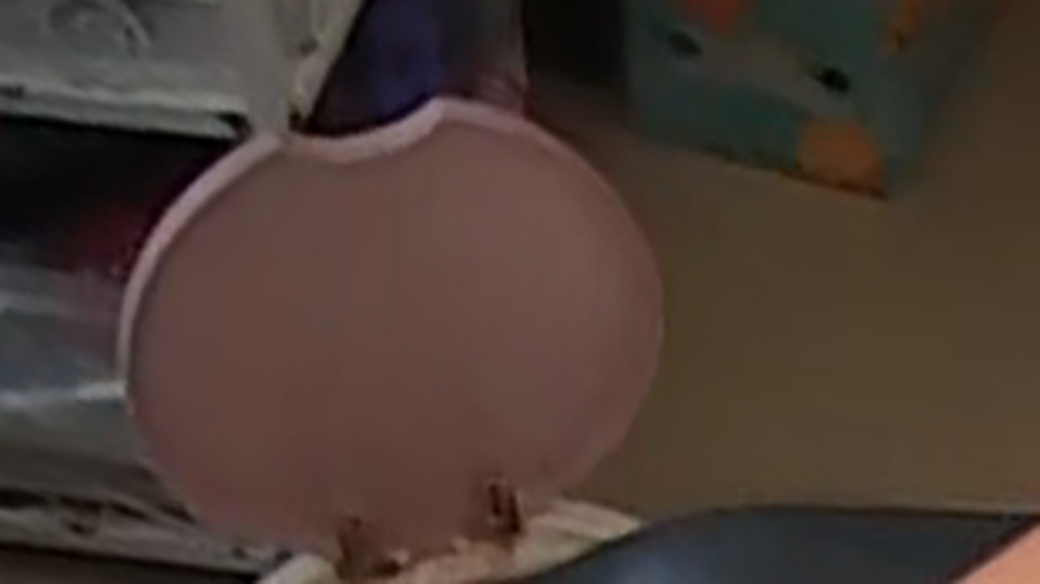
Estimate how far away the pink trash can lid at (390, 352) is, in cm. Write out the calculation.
Edge pixels: (121, 324), (663, 324)
Real span ≈ 18.7 cm
Span in the image = 663 − 121 = 542 px
Focal length ≈ 2350 px
Distance from the camera = focal length × real span / span in the image = 2350 × 18.7 / 542 = 81.1 cm
